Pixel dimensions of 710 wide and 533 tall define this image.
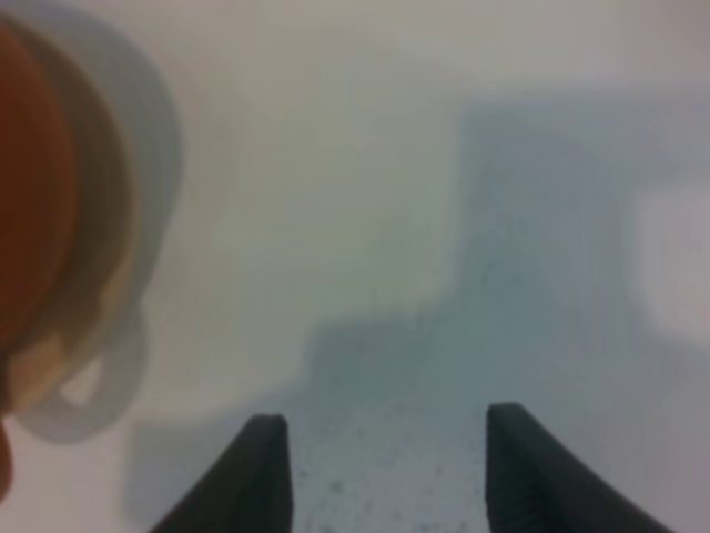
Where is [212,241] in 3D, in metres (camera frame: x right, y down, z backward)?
(-0.039, -0.007, -0.180)

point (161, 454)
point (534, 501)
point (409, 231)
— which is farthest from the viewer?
point (409, 231)

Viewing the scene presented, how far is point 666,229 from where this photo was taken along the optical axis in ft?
0.694

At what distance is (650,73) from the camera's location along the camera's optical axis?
0.721ft

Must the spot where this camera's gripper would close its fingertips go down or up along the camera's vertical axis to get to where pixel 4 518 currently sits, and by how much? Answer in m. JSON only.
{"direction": "down", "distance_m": 0.029}

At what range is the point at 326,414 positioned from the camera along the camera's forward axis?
0.179 meters

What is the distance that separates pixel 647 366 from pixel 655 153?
67 mm

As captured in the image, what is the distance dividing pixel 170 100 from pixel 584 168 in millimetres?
124

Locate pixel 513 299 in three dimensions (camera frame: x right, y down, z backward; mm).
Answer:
(45, 9, -197)

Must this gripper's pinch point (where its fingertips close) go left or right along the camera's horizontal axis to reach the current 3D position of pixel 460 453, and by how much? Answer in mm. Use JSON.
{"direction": "right", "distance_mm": 26}

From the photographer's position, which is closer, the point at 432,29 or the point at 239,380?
the point at 239,380

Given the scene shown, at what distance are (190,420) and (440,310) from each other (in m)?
0.074

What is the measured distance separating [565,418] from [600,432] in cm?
1.2

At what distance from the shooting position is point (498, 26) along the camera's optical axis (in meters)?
0.210

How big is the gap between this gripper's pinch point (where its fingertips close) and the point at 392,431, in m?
0.064

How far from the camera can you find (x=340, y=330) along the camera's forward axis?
0.604ft

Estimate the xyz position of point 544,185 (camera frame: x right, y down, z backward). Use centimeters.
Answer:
(5.6, -2.5, -20.5)

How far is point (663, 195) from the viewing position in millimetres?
213

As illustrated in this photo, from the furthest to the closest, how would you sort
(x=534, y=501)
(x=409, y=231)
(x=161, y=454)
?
(x=409, y=231), (x=161, y=454), (x=534, y=501)

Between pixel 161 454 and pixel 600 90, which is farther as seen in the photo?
pixel 600 90

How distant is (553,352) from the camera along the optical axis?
0.197m

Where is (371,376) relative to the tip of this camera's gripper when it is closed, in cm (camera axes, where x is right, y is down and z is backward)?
(0.1, 0.0, -6.4)

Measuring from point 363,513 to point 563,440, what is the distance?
0.200 ft

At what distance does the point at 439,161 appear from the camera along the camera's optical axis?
0.199 meters

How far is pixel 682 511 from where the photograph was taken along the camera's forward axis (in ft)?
0.647

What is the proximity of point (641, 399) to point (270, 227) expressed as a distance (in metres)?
0.120
